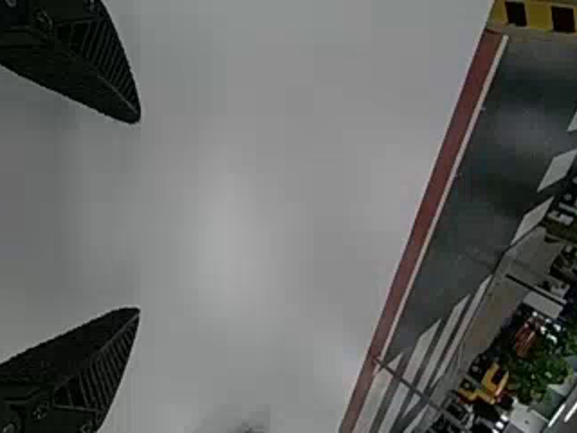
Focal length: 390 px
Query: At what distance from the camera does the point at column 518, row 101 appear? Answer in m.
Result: 3.33
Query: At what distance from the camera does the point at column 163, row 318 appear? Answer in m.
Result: 0.29
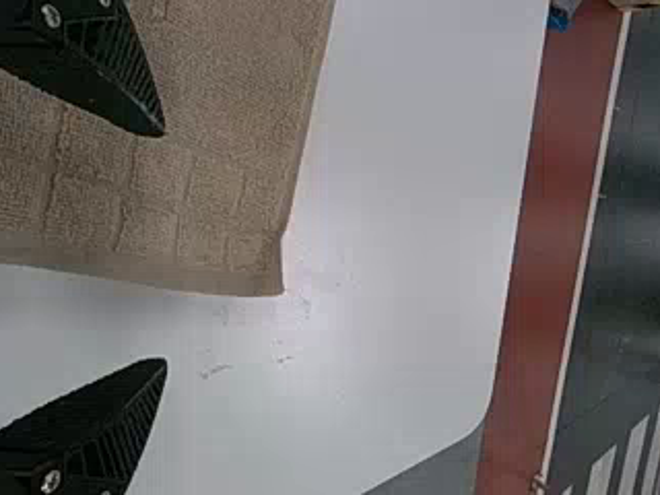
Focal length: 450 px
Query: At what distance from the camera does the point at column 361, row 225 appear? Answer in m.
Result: 0.31
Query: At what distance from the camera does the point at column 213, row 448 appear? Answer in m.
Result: 0.27
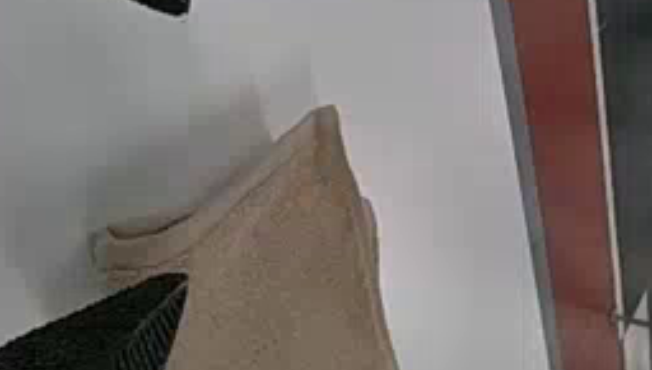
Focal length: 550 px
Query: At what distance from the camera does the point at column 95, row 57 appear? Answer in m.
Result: 0.27
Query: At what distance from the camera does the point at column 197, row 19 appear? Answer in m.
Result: 0.30
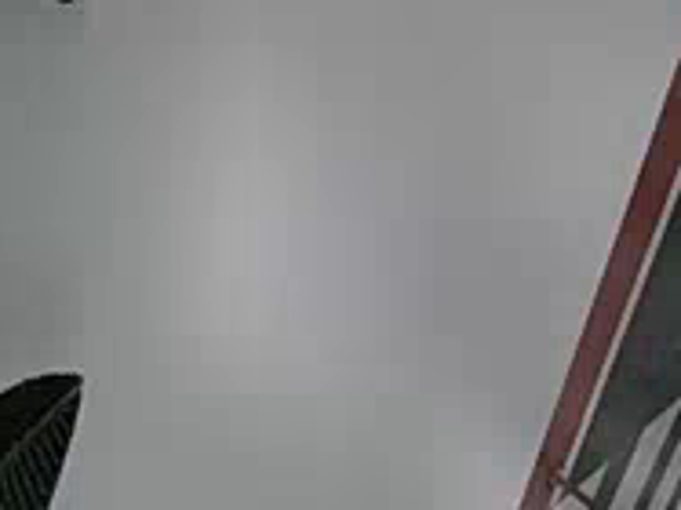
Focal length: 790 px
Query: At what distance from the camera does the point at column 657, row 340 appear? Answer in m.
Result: 3.91
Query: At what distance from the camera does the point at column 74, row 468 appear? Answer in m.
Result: 0.31
